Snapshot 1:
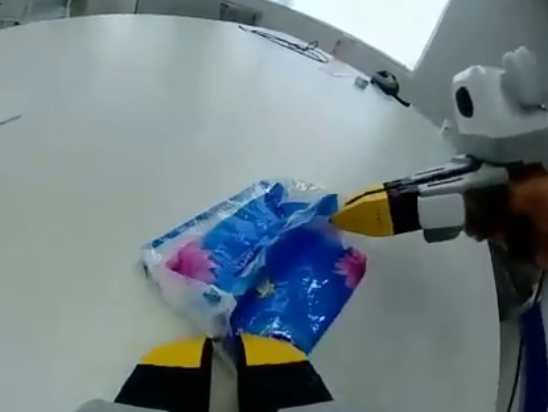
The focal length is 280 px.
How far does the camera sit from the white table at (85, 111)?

~21.9 cm

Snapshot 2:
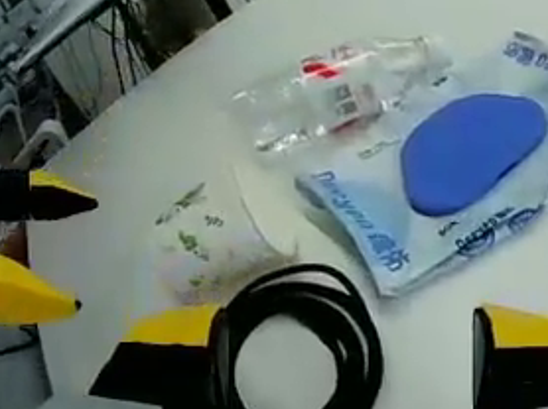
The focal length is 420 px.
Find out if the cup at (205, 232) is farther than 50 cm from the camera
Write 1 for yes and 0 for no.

0

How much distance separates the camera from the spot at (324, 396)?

~20.1 cm

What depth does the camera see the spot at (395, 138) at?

~27.3 cm

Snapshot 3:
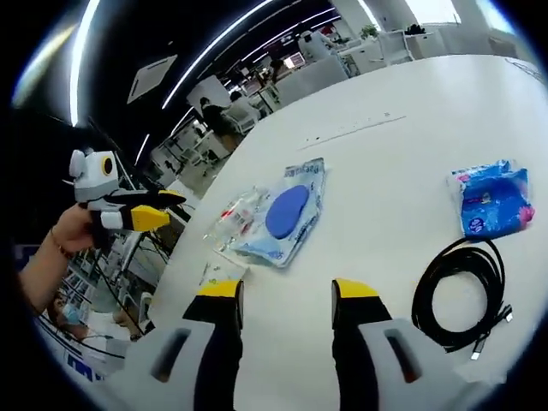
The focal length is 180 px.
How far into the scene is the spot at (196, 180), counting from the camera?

~441.6 cm

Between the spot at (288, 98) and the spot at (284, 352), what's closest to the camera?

the spot at (284, 352)

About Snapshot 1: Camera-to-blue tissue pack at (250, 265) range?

~15.2 cm

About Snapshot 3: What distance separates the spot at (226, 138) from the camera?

~353.1 cm

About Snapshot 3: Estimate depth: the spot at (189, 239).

~51.8 cm

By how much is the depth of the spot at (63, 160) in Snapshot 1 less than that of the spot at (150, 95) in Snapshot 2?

37.4 cm

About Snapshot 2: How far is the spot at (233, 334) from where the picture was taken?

~24.3 cm

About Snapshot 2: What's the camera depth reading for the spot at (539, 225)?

~19.7 cm

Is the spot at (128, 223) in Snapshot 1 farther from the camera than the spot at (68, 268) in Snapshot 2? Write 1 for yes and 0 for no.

0

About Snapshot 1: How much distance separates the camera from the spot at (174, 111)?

~27.8 cm

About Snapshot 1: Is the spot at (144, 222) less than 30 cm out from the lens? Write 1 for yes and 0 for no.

1

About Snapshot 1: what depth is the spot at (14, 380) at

~6.4 cm

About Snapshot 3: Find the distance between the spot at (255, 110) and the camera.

~278.0 cm

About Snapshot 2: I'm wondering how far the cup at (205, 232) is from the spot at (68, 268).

~21.8 cm

